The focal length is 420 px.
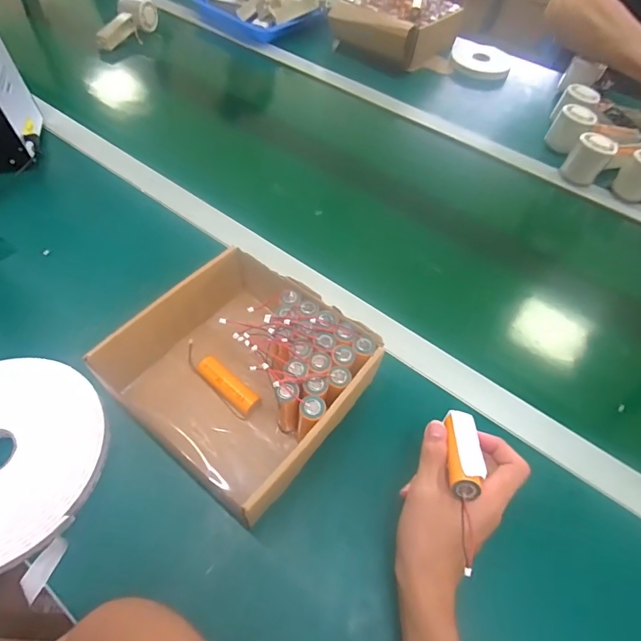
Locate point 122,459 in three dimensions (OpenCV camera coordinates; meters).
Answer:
(-0.179, 0.126, 0.375)

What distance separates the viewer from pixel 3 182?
0.574 m

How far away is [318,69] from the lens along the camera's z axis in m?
0.912

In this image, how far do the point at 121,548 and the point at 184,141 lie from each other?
1533 millimetres

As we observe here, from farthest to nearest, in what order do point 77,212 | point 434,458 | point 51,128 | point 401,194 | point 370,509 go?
point 401,194
point 51,128
point 77,212
point 370,509
point 434,458

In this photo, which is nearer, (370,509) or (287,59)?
(370,509)

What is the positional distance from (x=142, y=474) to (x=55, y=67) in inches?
68.00

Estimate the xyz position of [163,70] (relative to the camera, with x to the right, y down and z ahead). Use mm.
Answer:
(-568, -907, 1507)

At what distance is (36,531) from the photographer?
12.87 inches

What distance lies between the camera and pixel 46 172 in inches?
23.62

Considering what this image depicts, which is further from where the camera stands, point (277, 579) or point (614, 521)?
point (614, 521)

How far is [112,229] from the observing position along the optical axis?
0.573m

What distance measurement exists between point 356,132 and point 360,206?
192mm

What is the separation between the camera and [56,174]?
0.597m

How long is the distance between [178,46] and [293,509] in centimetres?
165.0

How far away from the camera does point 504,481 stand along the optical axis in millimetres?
308

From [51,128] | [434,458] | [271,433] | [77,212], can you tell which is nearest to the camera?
[434,458]

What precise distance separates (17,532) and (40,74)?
68.45 inches

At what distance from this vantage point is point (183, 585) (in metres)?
0.328

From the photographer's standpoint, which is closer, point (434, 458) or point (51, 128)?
point (434, 458)

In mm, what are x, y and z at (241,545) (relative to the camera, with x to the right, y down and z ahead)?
(-66, 187, 346)

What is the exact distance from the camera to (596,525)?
0.376 meters

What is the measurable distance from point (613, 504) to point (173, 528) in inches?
15.38
